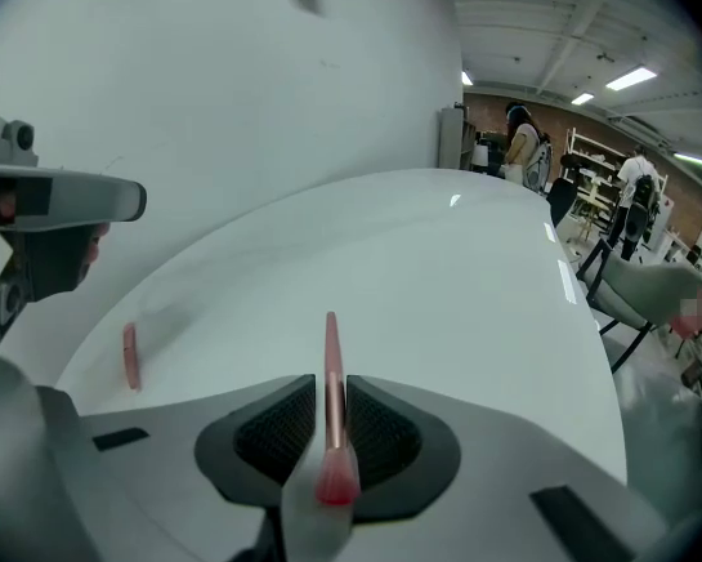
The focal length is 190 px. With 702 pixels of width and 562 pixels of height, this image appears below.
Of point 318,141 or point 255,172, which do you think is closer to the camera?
point 255,172

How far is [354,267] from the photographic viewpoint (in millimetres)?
200

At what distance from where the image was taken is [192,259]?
0.253 m

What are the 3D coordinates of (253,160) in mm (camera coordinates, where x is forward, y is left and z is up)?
(329, 194, 246)

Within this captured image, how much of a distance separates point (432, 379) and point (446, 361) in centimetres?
1.8

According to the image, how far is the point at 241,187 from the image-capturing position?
334mm

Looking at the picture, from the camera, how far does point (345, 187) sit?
1.505 ft

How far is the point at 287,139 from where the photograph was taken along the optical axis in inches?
14.47

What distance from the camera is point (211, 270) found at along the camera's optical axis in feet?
0.743

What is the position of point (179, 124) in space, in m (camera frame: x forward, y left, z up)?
(0.196, 0.273, 0.259)

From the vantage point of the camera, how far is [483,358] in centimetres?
13.1

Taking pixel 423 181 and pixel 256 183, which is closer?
pixel 256 183

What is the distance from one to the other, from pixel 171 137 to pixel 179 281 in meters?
0.242

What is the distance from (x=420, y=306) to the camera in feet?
0.524

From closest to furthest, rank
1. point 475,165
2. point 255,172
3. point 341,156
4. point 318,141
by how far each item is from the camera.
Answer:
point 255,172 → point 318,141 → point 341,156 → point 475,165

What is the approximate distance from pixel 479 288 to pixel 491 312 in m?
0.029

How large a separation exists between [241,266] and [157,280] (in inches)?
6.13
